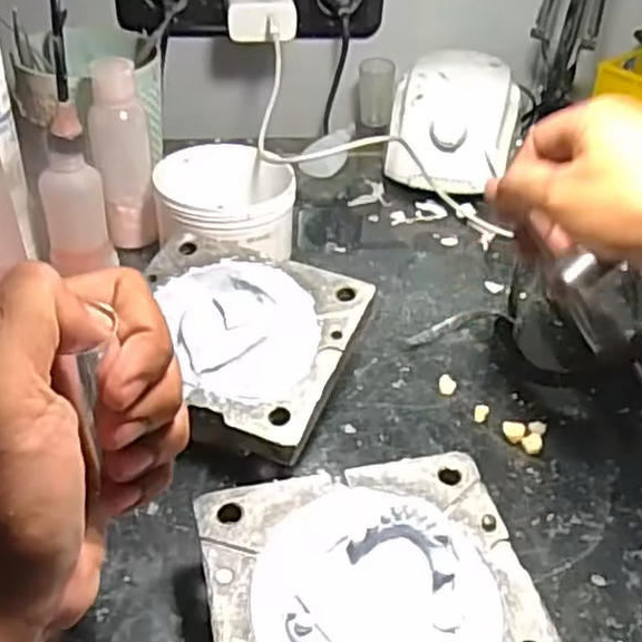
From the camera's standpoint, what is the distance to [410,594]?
1.041 ft

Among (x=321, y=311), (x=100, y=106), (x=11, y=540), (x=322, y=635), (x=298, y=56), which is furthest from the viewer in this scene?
(x=298, y=56)

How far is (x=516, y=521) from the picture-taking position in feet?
1.296

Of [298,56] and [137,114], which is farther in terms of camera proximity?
[298,56]

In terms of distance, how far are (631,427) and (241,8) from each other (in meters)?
0.415

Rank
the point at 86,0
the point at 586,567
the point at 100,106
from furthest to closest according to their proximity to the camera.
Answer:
the point at 86,0 → the point at 100,106 → the point at 586,567

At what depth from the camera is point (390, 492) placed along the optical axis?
352 millimetres

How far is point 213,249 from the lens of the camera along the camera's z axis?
468mm

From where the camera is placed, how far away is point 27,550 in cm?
21.3

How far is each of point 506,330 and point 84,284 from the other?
0.320 meters

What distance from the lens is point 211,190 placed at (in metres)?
0.571

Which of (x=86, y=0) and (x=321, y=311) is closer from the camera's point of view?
(x=321, y=311)

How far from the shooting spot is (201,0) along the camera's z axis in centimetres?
67.4

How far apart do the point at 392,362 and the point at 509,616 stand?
0.670 ft

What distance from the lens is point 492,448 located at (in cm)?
43.3

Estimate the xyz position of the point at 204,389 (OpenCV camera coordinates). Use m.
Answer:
(-0.058, 0.034, 0.401)

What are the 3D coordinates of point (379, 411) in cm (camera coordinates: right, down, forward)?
(3.3, 5.2, 45.2)

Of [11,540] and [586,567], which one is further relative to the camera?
[586,567]

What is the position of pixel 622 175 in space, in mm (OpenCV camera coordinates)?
(123, -59, 322)

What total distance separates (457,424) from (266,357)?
0.118 m

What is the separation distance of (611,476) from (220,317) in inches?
8.95

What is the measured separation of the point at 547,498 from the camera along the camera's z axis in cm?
40.8

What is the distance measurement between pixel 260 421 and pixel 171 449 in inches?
4.68
